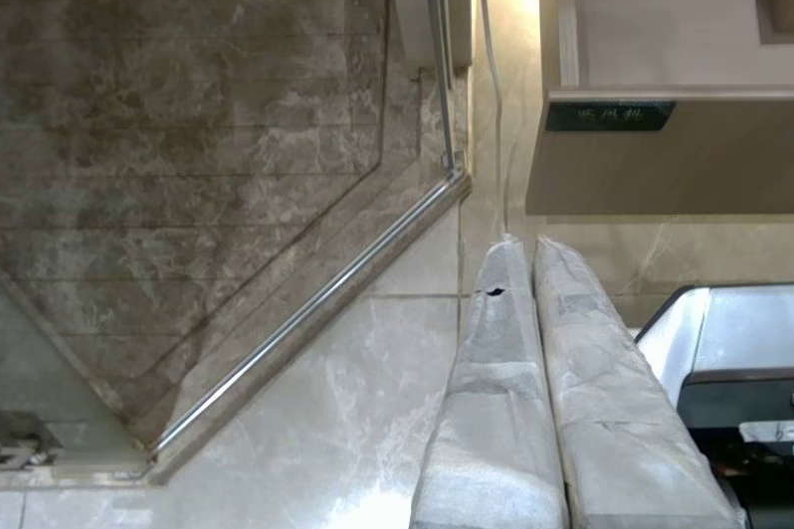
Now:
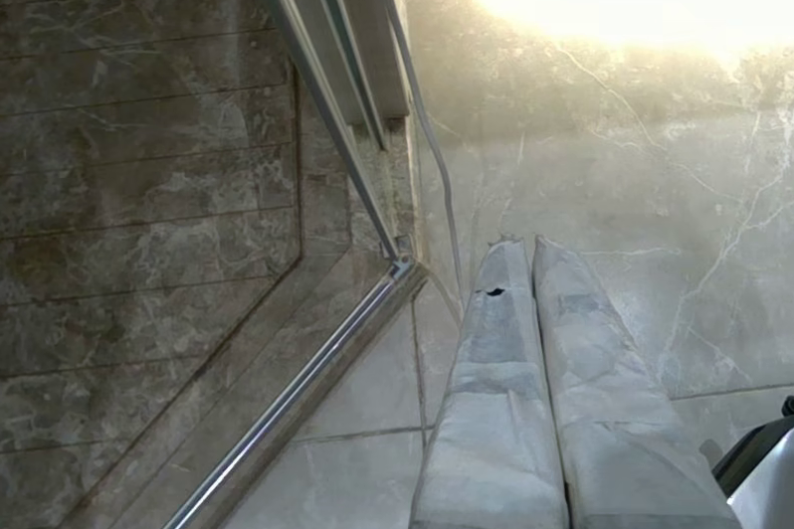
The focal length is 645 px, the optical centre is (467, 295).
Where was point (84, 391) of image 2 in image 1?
[211, 242]
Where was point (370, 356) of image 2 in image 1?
[424, 241]
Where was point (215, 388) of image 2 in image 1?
[307, 251]
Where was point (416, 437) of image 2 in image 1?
[453, 302]
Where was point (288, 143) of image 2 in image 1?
[377, 79]
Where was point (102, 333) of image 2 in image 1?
[227, 203]
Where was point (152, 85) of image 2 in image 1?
[277, 26]
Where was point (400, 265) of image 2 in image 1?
[454, 173]
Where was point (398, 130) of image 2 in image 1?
[462, 76]
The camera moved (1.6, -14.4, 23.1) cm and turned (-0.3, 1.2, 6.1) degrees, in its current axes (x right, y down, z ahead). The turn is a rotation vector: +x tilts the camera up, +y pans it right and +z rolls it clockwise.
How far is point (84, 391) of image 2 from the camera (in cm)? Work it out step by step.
Match in image 1: (211, 242)
Lens distortion: small
Corrected for the turn = (211, 242) rotated by (0.3, -1.2, -6.1) degrees = (191, 267)
Disparity in y = 267 - 391 = -124 px
Pixels from centre = 267 - 295 = -28 px
Depth = (focal length * move down - pixels from centre * move ahead) / disparity = (645 * (-14.4) - (-28) * 23.1) / (-124) = (-9288 - (-646.8)) / (-124) = -8641.2 / (-124) = 69.7 cm
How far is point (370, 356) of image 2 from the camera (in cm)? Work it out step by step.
Match in image 1: (424, 241)
Lens distortion: small
Corrected for the turn = (424, 241) rotated by (0.3, -1.2, -6.1) degrees = (405, 243)
Disparity in y = 243 - 356 = -113 px
Pixels from centre = 243 - 295 = -52 px
Depth = (focal length * move down - pixels from centre * move ahead) / disparity = (645 * (-14.4) - (-52) * 23.1) / (-113) = (-9288 - (-1201.2)) / (-113) = -8086.8 / (-113) = 71.6 cm
